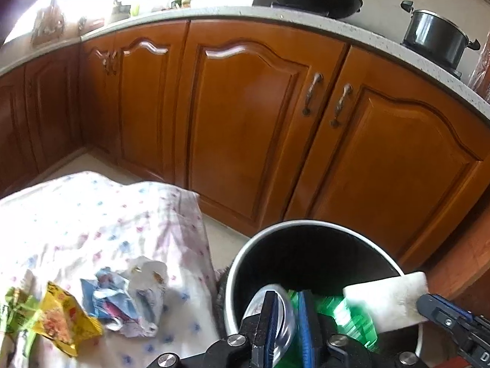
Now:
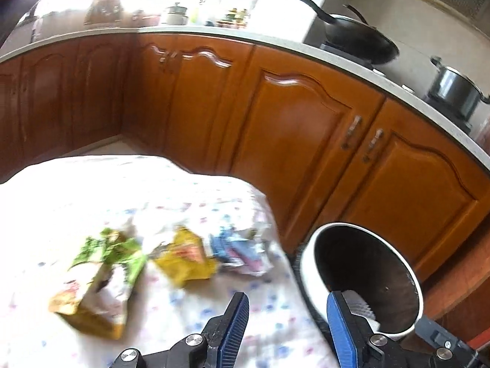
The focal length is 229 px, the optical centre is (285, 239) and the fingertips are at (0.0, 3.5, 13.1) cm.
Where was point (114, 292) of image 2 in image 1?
[18, 367]
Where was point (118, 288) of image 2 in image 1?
[20, 362]
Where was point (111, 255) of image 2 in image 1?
[12, 323]
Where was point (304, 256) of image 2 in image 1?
[228, 280]
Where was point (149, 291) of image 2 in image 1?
[47, 361]
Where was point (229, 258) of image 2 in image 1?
[109, 318]
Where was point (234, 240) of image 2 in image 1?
[105, 295]
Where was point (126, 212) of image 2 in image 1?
[29, 262]
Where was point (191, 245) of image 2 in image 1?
[57, 312]
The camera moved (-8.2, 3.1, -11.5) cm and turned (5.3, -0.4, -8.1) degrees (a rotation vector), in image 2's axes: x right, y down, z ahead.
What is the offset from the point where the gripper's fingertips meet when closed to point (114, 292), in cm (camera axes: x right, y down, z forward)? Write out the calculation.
In image 1: (18, 367)
Lens distortion: too large to triangulate
Depth by eye ≈ 16.5 cm
Right of the camera ≈ -15.9 cm
Down from the camera ≈ 5.0 cm
Offset = (right, down, depth) - fingertips = (-15.9, 5.0, 16.5) - (0.0, 3.5, 13.1) = (-15.9, 1.5, 3.4) cm
Between the fingers? no
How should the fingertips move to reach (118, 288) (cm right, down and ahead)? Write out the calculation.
In image 1: (20, 362)
Lens distortion: too large to triangulate
Depth by eye ≈ 17.0 cm
Right of the camera ≈ -15.6 cm
Down from the camera ≈ 4.7 cm
Offset = (right, down, depth) - fingertips = (-15.6, 4.7, 17.0) - (0.0, 3.5, 13.1) = (-15.6, 1.2, 3.9) cm
Between the fingers? no
